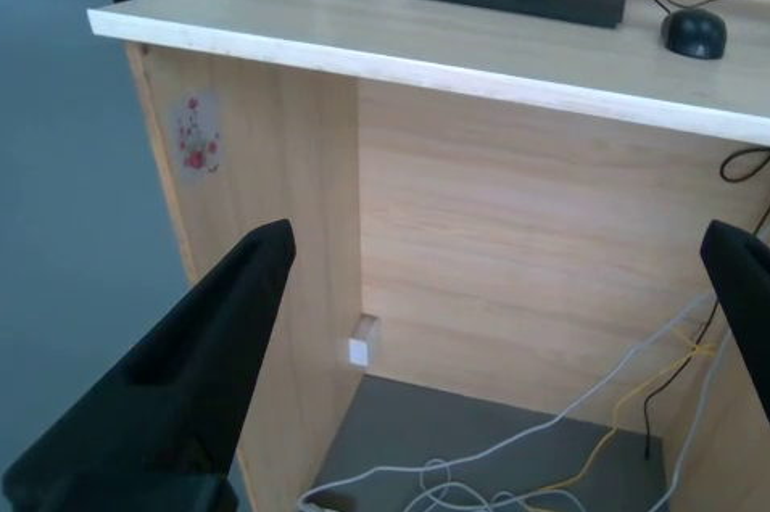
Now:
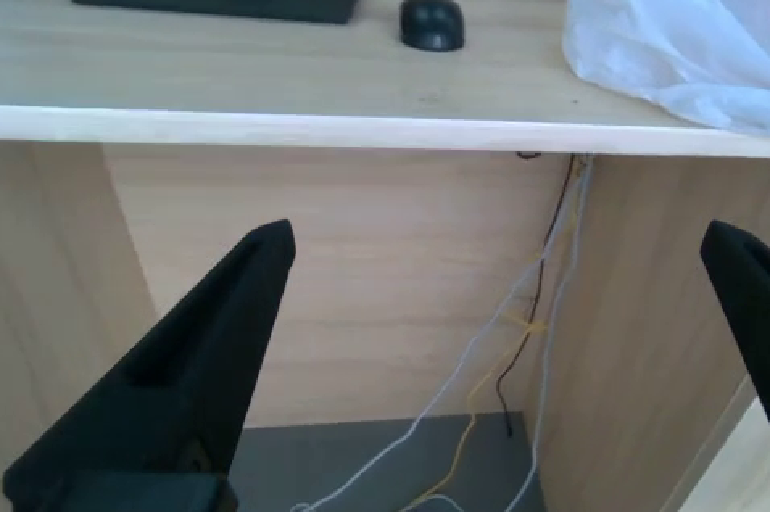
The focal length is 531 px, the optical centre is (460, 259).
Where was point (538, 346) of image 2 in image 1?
[695, 375]
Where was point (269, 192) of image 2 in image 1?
[481, 173]
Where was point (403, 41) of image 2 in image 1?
[667, 46]
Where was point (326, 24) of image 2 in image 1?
[596, 27]
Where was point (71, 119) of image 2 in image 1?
[429, 71]
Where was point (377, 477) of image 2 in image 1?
[510, 457]
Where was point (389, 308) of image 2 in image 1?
[557, 301]
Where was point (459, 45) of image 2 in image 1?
[719, 56]
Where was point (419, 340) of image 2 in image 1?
[577, 339]
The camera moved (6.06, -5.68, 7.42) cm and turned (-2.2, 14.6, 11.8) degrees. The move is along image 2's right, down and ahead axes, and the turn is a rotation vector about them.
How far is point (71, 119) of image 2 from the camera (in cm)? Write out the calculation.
Match in image 1: (429, 71)
Lens distortion: small
Without the rotation = (429, 71) rotated by (2.2, -14.6, -11.8) degrees = (243, 62)
Disparity in x = 243 - 71 = 172 px
Pixels from centre = 243 - 460 = -217 px
Depth = (focal length * move right - pixels from centre * move ahead) / disparity = (531 * 6.06 - (-217) * 7.42) / 172 = (3217.86 - (-1610.14)) / 172 = 4828 / 172 = 28.1 cm
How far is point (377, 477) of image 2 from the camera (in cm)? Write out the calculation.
Match in image 1: (510, 457)
Lens distortion: small
Without the rotation = (510, 457) rotated by (2.2, -14.6, -11.8) degrees = (412, 434)
Disparity in y = 434 - 477 = -43 px
Pixels from centre = 434 - 259 = 175 px
Depth = (focal length * move down - pixels from centre * move ahead) / disparity = (531 * (-5.68) - 175 * 7.42) / (-43) = (-3016.08 - 1298.5) / (-43) = -4314.58 / (-43) = 100.3 cm
